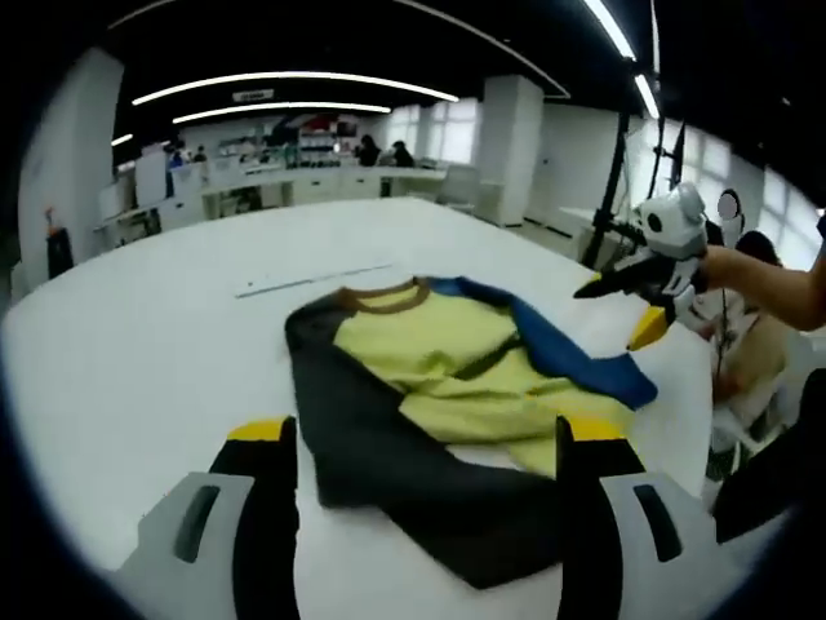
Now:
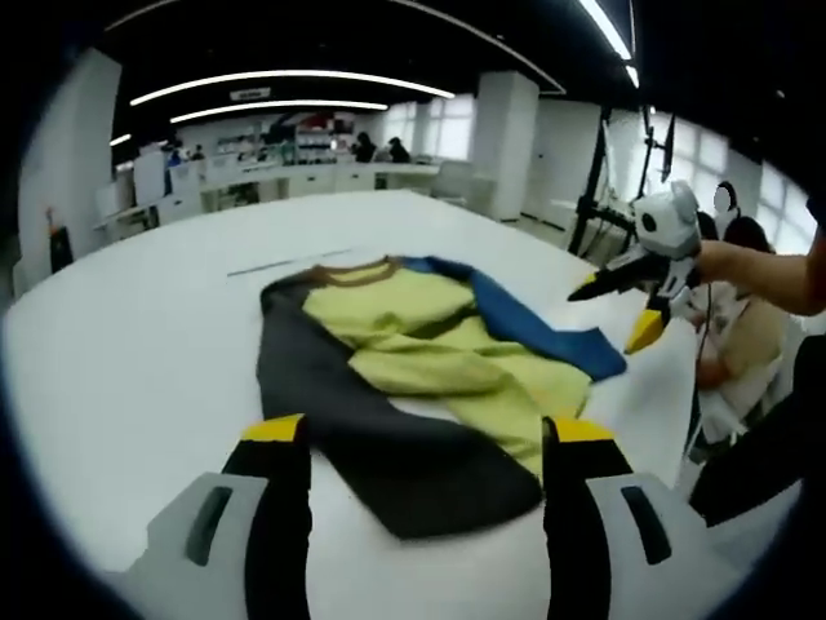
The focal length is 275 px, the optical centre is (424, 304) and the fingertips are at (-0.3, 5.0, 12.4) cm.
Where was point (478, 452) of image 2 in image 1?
[540, 496]
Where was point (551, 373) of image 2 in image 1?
[597, 409]
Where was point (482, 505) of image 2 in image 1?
[550, 546]
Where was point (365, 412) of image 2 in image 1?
[424, 465]
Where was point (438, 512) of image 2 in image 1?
[509, 558]
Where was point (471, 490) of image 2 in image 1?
[540, 534]
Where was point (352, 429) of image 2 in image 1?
[412, 483]
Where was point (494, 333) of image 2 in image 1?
[541, 369]
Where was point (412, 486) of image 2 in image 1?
[484, 538]
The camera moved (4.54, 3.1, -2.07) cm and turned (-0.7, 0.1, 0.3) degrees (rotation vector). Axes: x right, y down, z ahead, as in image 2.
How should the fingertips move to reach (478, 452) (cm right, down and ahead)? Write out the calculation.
Same point in image 1: (540, 496)
Lens distortion: too large to triangulate
Estimated depth ~ 16.1 cm
Right of the camera ~ 3.6 cm
Down from the camera ~ 9.9 cm
Offset = (right, down, depth) - fingertips = (3.6, 9.9, 16.1) - (-0.3, 5.0, 12.4) = (3.9, 4.9, 3.7) cm
Would closing now pinch that exact spot? no
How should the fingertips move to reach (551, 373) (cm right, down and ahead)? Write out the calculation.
Same point in image 1: (597, 409)
Lens distortion: too large to triangulate
Estimated depth ~ 24.4 cm
Right of the camera ~ 12.6 cm
Down from the camera ~ 6.9 cm
Offset = (right, down, depth) - fingertips = (12.6, 6.9, 24.4) - (-0.3, 5.0, 12.4) = (12.9, 1.9, 12.0) cm
Would closing now pinch that exact spot? no
